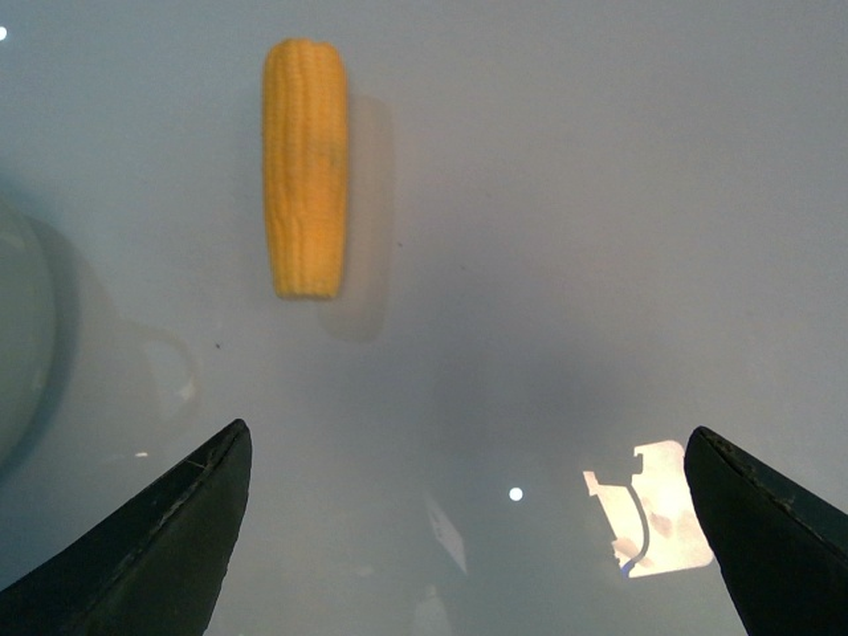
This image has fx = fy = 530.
I need to center on the corn at x=305, y=85. Shift left or right?
Answer: left
Give the depth of the corn at x=305, y=85 relative to the camera. [cm]
Answer: 29.9
wrist camera vertical offset from the gripper axis to the corn at x=305, y=85
[cm]
Answer: 3.8 up
